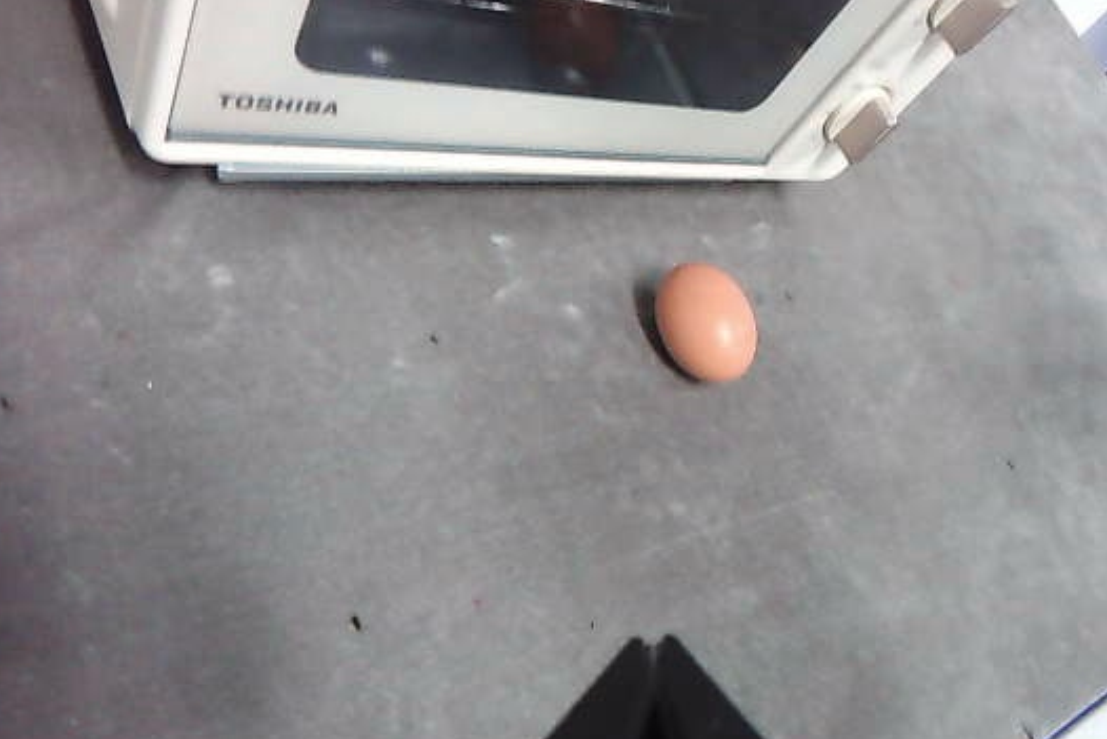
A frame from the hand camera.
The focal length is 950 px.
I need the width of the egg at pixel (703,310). About 4.5 cm.
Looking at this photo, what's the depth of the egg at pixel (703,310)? About 43.8 cm.
